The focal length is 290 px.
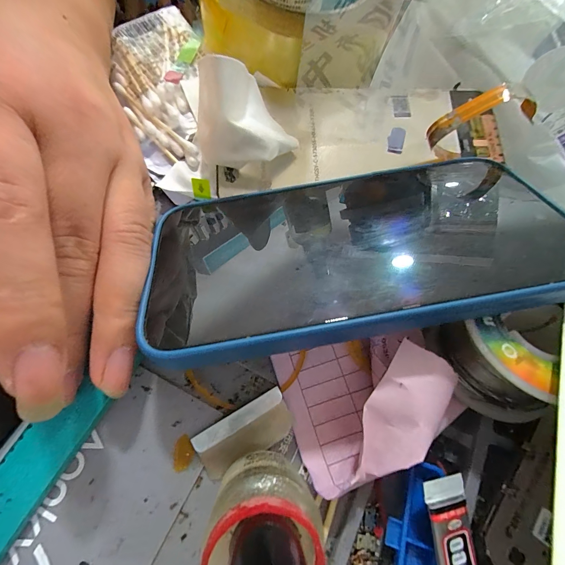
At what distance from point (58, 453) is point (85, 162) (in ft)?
0.339

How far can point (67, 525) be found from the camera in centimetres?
10.4

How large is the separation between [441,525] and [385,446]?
0.031m

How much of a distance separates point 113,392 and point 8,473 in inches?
1.93

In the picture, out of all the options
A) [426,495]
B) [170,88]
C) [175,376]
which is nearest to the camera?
[426,495]

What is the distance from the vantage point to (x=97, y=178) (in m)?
0.100

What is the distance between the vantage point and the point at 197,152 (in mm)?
152

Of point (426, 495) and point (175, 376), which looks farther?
point (175, 376)

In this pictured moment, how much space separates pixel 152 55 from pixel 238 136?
0.308 feet

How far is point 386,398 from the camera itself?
4.04 inches

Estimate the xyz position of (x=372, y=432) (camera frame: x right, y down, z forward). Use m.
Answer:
(0.032, 0.053, 0.103)

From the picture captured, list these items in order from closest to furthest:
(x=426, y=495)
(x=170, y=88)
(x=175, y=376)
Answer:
(x=426, y=495) → (x=175, y=376) → (x=170, y=88)

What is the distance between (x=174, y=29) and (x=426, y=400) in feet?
0.778

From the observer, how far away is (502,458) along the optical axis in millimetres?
115

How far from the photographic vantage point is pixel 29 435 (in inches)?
4.23

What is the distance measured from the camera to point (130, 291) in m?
0.103

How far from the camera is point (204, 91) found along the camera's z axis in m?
0.128

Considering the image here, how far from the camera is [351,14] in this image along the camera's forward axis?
0.525 ft

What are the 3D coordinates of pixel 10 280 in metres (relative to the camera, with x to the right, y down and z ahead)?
(-0.066, 0.000, 0.071)

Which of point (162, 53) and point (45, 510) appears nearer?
point (45, 510)

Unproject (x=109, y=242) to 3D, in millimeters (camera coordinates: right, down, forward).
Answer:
(-61, -14, 103)

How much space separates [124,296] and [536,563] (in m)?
0.168
